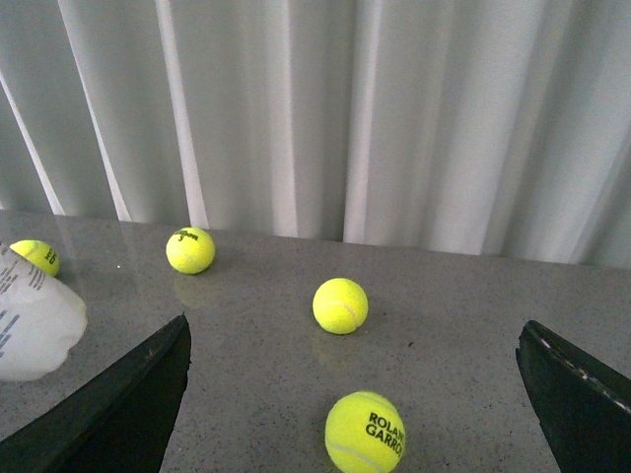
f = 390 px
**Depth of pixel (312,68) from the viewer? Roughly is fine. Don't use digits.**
Fifty-four centimetres

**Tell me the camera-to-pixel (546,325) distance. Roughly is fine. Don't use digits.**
Fifty-one centimetres

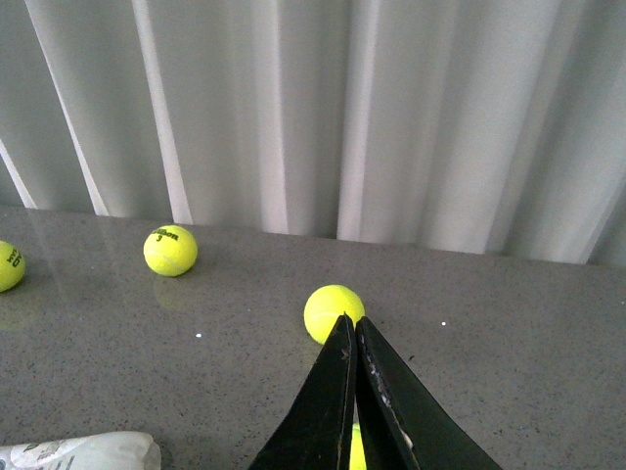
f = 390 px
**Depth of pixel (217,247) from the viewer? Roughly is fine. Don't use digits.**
Sixty centimetres

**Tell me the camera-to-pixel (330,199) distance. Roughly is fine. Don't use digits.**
Sixty-two centimetres

